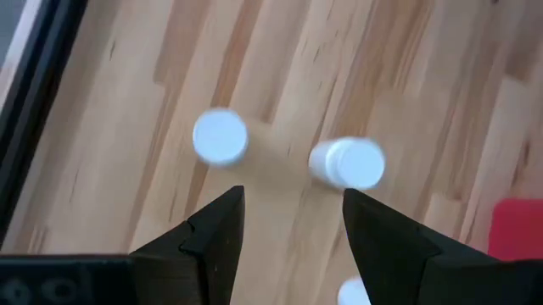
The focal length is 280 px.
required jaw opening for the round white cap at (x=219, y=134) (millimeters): 36
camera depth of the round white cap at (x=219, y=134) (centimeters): 18.1
